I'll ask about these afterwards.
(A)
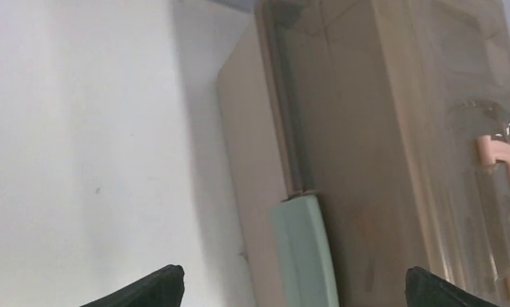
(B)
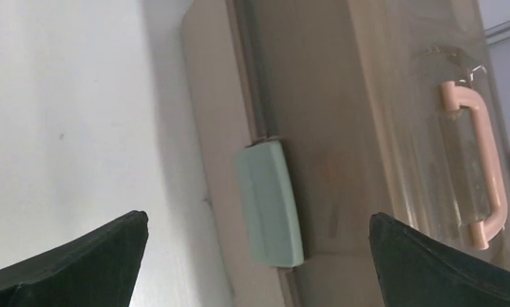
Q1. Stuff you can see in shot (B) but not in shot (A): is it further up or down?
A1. Down

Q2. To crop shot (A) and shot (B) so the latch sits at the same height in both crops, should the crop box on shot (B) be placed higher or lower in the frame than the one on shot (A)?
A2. Higher

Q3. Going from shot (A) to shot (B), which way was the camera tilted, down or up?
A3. Down

